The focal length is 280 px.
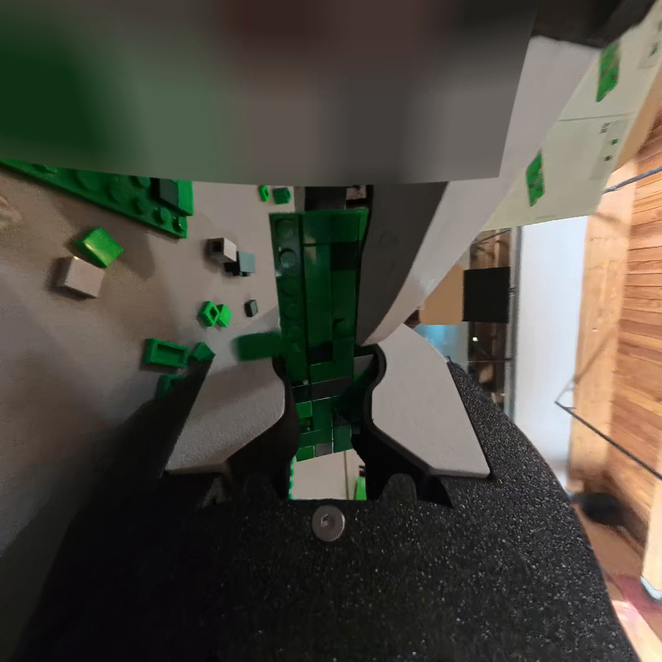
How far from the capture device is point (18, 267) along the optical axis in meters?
0.058

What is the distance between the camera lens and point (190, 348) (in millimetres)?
109

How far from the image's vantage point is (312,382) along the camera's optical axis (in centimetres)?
9.9

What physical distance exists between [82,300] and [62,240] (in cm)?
1.5

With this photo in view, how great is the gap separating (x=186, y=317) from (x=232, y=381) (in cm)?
4.0

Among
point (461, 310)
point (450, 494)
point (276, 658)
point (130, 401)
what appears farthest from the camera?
point (461, 310)

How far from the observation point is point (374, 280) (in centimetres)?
5.9

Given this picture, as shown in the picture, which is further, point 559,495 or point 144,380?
point 144,380

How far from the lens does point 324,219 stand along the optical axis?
2.96 inches

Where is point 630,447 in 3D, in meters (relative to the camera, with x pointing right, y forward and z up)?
(3.409, 3.165, -1.322)

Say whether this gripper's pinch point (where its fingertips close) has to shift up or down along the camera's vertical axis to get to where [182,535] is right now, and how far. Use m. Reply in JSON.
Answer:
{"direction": "down", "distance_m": 0.045}

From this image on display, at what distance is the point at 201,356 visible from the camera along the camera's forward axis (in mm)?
111

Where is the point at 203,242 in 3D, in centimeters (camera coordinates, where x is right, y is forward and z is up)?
(-5.4, 11.8, 3.7)

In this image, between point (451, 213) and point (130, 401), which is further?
point (130, 401)

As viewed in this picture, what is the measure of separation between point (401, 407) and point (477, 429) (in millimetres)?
19

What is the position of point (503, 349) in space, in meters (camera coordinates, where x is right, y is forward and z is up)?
(2.302, 3.705, -0.251)

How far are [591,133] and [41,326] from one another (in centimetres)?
46.9

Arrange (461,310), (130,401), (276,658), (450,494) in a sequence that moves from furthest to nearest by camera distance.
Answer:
(461,310) > (130,401) > (450,494) > (276,658)

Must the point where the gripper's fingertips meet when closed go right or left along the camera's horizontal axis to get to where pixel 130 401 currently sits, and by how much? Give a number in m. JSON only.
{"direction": "left", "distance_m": 0.060}

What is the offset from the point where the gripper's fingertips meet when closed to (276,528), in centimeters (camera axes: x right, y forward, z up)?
(-1.0, -9.5, -4.4)

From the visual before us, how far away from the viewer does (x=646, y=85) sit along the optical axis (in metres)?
0.279

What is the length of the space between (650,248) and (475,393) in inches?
170.33

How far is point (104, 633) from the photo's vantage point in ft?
0.124

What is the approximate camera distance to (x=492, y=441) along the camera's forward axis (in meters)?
0.068

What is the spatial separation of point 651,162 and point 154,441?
4.604 meters

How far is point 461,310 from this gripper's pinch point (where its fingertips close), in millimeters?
1602

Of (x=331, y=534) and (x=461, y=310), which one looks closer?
(x=331, y=534)
